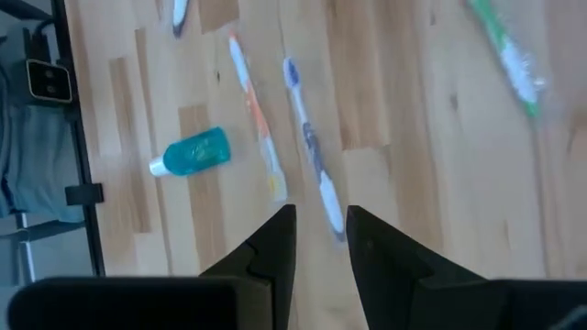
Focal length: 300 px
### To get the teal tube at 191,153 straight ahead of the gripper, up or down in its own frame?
down

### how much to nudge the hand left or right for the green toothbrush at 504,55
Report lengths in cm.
right by 16.5 cm

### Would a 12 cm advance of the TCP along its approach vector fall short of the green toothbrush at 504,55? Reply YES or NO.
YES

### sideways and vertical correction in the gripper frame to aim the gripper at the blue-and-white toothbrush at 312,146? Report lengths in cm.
right by 0.7 cm, down by 3.0 cm

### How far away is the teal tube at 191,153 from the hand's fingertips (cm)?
23.7 cm

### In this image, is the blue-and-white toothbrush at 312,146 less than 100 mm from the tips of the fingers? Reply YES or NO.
NO

